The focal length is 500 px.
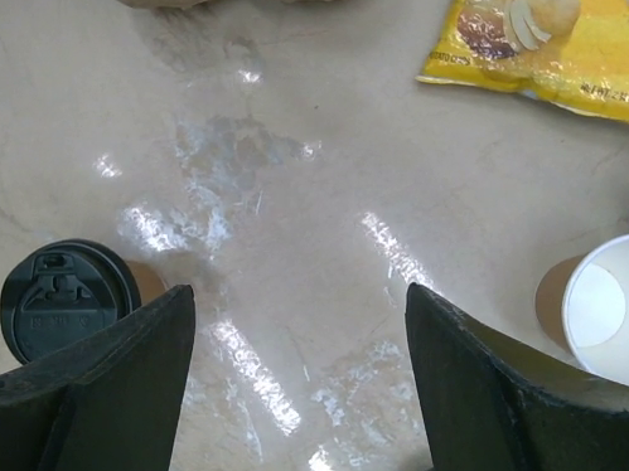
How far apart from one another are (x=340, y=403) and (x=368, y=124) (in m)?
0.214

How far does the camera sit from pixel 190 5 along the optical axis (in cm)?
36.8

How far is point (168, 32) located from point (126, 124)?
0.084 meters

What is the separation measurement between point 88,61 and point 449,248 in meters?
0.333

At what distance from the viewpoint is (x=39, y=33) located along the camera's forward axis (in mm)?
419

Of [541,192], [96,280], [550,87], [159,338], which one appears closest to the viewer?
[159,338]

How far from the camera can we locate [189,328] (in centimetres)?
14.1

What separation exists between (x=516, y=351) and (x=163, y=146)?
0.359 meters

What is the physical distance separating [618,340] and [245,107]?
0.318m

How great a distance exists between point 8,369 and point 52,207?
0.458ft

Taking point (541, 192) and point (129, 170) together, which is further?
point (129, 170)

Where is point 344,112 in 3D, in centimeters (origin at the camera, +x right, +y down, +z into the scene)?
(2.3, -9.6, 38.7)

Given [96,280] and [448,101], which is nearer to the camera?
[96,280]

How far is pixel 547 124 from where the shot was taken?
0.370 m

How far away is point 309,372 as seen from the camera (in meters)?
0.376

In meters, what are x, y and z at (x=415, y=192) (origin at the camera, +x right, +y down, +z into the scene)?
(0.076, -0.033, 0.377)

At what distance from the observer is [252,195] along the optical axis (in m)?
0.390

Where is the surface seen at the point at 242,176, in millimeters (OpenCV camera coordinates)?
(-57, -46, 392)

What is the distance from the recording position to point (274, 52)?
0.396 metres

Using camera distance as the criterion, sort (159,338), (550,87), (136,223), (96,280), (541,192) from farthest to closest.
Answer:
(136,223)
(541,192)
(550,87)
(96,280)
(159,338)

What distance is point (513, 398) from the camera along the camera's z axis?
0.242 feet

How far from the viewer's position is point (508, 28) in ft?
1.146
